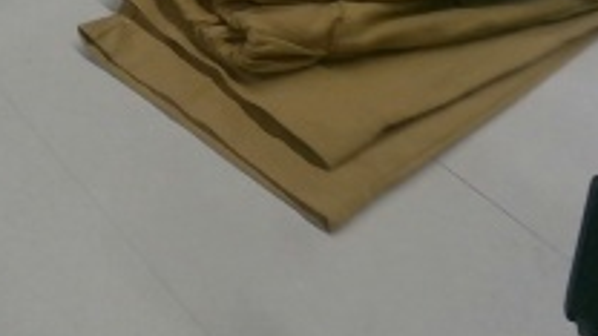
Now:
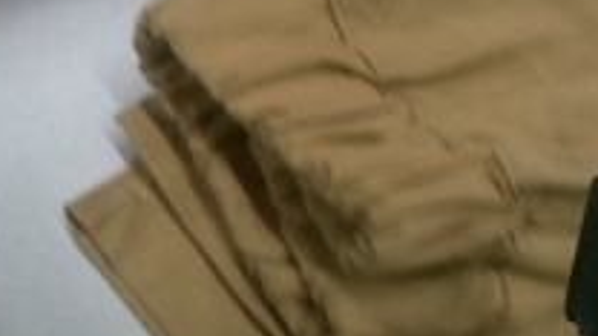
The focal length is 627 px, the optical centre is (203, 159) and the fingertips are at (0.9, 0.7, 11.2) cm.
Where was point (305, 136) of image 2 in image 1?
out of view
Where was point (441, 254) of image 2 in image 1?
out of view
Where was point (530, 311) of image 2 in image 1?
[356, 15]
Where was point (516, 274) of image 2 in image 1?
[346, 0]
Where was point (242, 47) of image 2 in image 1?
out of view
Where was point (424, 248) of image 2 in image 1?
out of view
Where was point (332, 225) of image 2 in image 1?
out of view
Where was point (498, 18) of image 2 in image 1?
out of view
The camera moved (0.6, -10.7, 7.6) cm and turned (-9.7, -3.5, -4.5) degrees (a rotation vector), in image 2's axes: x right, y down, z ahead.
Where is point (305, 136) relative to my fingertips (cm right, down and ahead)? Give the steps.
Match in image 1: out of view, so can't triangulate
Depth ≈ 12.0 cm
Right of the camera = (x - centre x) × depth / focal length = (305 - 203) × 12.0 / 627 = 2.0 cm
Down from the camera = (y - centre y) × depth / focal length = (136 - 159) × 12.0 / 627 = -0.4 cm
From the fingertips = (right, down, depth) - fingertips = (2.0, -0.4, 12.0) - (0.9, 0.7, 11.2) = (1.1, -1.1, 0.8) cm
Between the fingers? maybe
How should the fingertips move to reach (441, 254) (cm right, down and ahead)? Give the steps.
Match in image 1: out of view, so can't triangulate
Depth ≈ 11.5 cm
Right of the camera = (x - centre x) × depth / focal length = (441 - 203) × 11.5 / 627 = 4.4 cm
Down from the camera = (y - centre y) × depth / focal length = (254 - 159) × 11.5 / 627 = 1.7 cm
From the fingertips = (right, down, depth) - fingertips = (4.4, 1.7, 11.5) - (0.9, 0.7, 11.2) = (3.5, 1.0, 0.3) cm
Between the fingers? maybe
